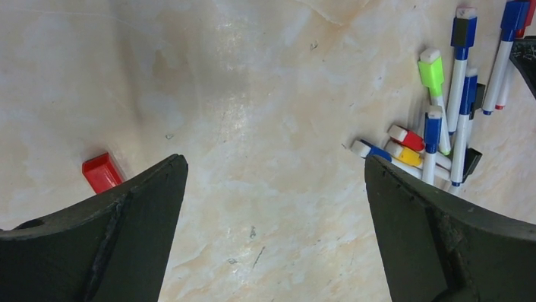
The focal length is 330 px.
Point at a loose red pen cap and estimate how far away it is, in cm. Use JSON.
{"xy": [102, 172], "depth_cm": 15.8}
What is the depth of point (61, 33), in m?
0.139
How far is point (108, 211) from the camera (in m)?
0.082
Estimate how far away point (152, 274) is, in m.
0.108
